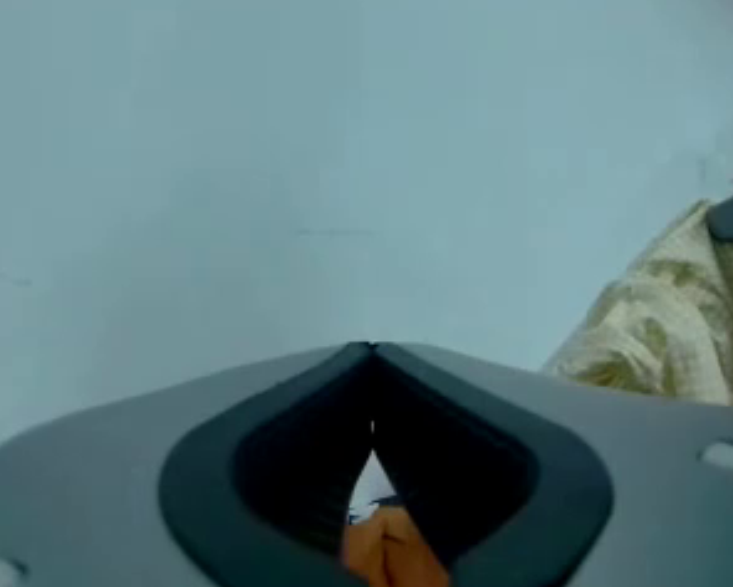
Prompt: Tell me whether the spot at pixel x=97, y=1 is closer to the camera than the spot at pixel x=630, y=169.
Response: Yes

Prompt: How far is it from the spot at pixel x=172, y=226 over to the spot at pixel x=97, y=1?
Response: As the crow flies, the spot at pixel x=172, y=226 to the spot at pixel x=97, y=1 is 26.8 cm.

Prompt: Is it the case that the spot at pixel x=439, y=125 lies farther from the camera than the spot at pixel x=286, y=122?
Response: Yes

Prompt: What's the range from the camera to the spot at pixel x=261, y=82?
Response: From the look of it, the spot at pixel x=261, y=82 is 36.2 cm from the camera.

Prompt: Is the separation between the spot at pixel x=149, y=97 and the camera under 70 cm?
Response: Yes

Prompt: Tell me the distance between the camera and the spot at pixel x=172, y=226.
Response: The camera sees the spot at pixel x=172, y=226 at a depth of 36.3 cm.

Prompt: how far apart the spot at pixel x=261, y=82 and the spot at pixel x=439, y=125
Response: In the real scene, the spot at pixel x=261, y=82 and the spot at pixel x=439, y=125 are separated by 24.7 cm, point to point.

